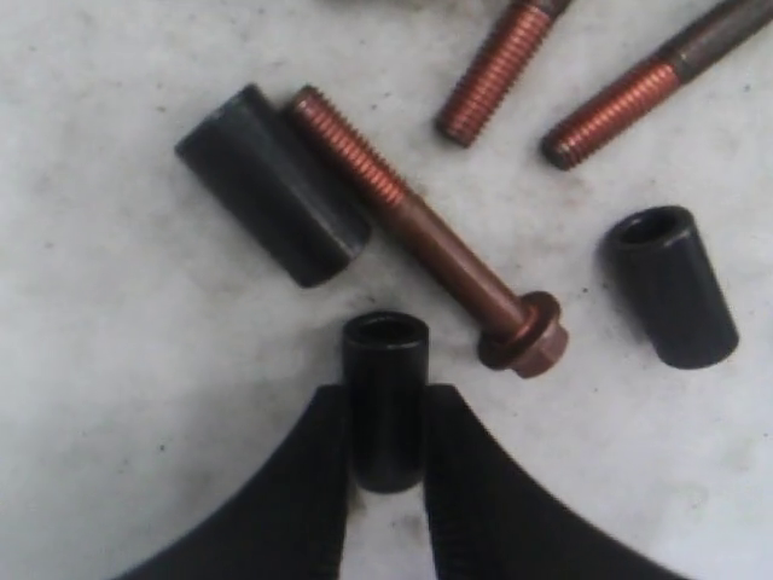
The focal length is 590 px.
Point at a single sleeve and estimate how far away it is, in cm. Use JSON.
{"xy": [384, 364], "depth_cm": 11.0}
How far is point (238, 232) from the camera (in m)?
0.113
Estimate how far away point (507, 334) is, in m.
0.122
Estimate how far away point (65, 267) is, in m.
0.108
